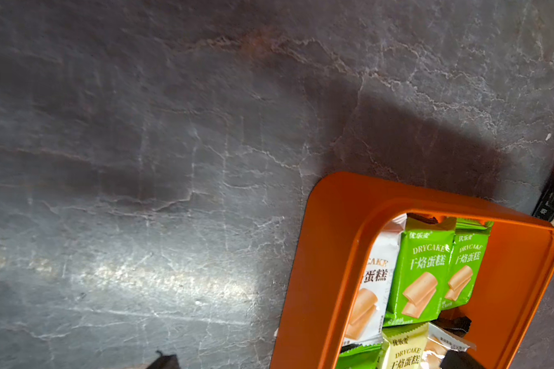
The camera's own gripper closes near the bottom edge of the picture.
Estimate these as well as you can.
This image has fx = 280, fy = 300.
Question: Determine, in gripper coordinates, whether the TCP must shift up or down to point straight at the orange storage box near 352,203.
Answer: Up.

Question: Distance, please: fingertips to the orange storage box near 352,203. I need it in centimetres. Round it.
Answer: Roughly 7 centimetres.

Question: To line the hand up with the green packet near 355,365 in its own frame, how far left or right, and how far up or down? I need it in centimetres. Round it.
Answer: Right 3 centimetres, down 8 centimetres.

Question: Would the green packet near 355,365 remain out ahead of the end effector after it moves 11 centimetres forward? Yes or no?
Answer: No.

